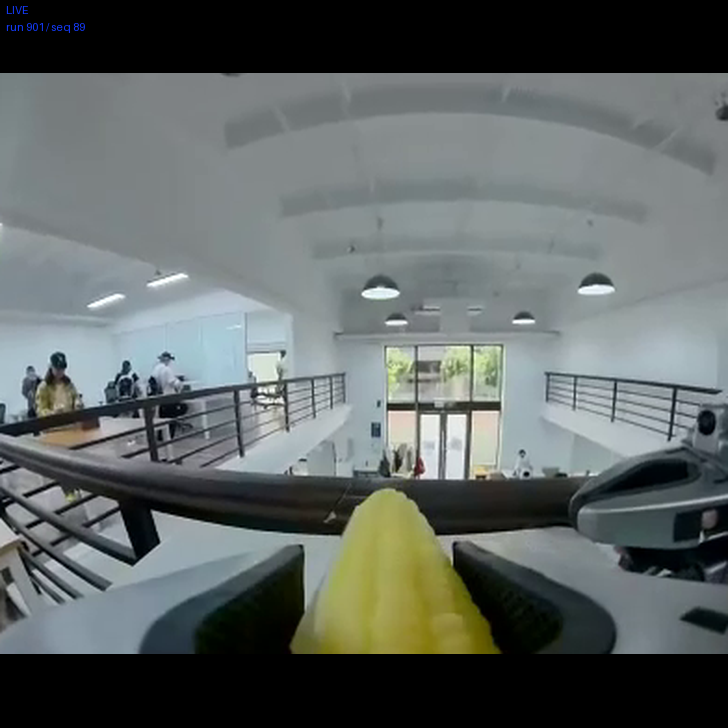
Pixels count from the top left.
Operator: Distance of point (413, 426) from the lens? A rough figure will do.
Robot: about 7.6 metres
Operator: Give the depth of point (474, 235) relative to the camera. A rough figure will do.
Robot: about 4.5 metres
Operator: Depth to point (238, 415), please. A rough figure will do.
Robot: about 3.2 metres
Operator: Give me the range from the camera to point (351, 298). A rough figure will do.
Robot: about 7.4 metres
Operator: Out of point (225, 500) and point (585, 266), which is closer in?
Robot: point (225, 500)
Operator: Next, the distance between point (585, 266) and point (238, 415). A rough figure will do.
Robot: about 6.8 metres
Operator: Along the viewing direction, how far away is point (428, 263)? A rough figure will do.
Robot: about 5.6 metres
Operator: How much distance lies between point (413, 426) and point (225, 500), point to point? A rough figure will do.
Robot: about 7.6 metres
